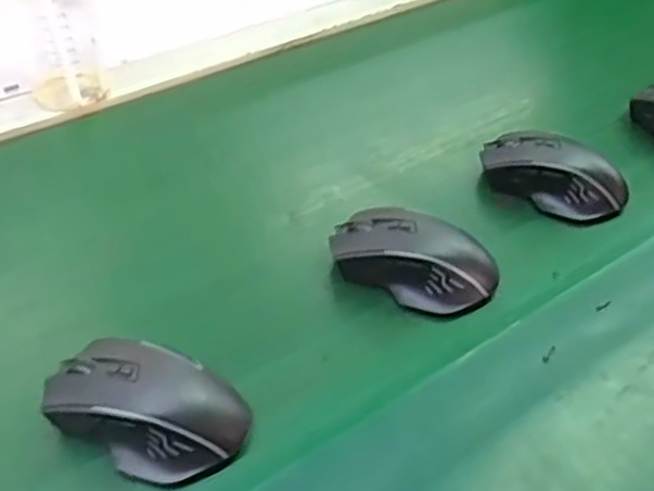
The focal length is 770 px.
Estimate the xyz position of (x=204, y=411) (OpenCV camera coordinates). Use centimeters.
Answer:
(-6.8, 9.2, 42.8)

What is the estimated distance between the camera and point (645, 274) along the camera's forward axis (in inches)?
21.14

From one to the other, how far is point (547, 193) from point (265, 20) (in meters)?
0.37

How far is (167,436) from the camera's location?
1.377 ft

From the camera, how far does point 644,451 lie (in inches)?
16.73

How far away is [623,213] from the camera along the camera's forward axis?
59.9cm

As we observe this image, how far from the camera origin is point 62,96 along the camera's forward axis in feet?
2.23

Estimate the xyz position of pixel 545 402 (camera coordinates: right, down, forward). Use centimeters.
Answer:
(13.0, 9.3, 45.0)

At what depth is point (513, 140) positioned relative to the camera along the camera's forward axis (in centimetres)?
62.0

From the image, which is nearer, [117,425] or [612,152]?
[117,425]

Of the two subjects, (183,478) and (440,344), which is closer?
(183,478)

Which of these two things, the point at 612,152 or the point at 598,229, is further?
the point at 612,152

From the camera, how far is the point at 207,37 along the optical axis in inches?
30.38

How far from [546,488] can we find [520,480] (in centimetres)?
1.4

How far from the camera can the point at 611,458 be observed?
0.42m

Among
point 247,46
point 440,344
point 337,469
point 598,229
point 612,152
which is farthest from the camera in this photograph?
point 247,46

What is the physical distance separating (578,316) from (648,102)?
0.865 feet

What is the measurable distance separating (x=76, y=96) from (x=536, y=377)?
459mm

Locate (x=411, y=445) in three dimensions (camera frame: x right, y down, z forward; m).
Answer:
(0.048, 0.113, 0.430)

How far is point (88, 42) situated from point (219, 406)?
1.341 feet

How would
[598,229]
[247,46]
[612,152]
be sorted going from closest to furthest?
[598,229]
[612,152]
[247,46]

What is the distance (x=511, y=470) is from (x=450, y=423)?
0.04m

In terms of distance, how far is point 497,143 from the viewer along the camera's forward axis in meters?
0.63
